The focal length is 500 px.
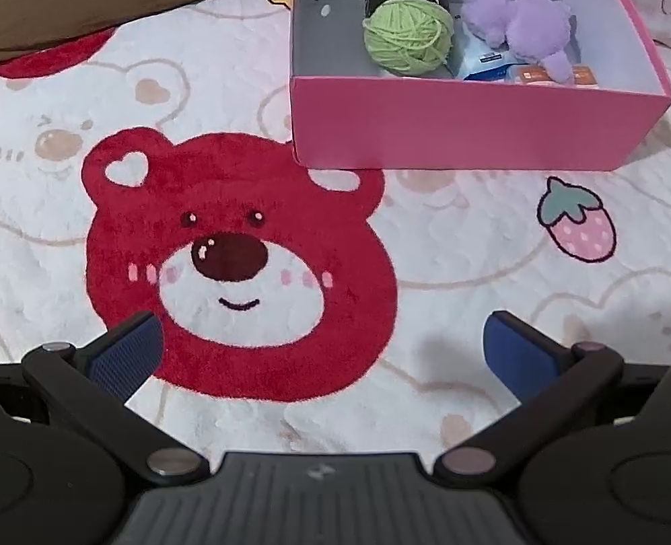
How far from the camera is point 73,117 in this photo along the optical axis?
39.6cm

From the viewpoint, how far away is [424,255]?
0.362 meters

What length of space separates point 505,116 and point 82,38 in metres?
0.409

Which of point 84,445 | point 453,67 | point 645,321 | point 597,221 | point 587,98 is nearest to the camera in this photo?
point 84,445

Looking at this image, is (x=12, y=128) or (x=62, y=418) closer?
(x=62, y=418)

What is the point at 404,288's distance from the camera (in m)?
0.353

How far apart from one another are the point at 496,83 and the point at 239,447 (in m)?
0.278

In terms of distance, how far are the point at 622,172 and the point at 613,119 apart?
0.088 metres

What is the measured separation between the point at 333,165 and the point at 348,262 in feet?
0.258

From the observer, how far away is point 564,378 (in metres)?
0.085

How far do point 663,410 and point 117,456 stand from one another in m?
0.085

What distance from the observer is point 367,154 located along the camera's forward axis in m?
0.364

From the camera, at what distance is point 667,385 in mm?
76

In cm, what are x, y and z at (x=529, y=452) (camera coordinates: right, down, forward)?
(2.8, 2.7, 6.7)

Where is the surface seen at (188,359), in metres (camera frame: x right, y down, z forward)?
(-0.097, 0.060, 0.322)

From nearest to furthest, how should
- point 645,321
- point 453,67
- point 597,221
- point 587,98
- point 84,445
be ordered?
point 84,445
point 587,98
point 645,321
point 597,221
point 453,67

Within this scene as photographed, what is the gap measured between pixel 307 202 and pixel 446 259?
111 mm

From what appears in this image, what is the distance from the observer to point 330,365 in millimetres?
329

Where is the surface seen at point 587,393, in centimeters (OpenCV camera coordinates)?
(4.4, 2.3, 8.0)

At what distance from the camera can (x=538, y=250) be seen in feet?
1.197

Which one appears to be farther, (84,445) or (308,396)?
(308,396)

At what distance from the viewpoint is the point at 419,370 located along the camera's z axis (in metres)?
0.329
